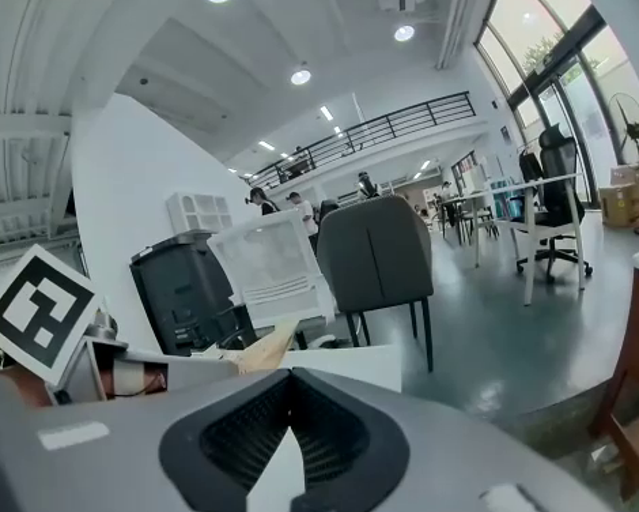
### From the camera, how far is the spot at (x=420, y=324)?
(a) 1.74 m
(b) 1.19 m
b

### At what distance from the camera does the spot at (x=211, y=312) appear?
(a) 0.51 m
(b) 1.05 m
b

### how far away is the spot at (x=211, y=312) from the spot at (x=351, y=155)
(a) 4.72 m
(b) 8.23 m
a

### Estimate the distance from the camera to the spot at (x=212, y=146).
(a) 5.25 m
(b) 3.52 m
a

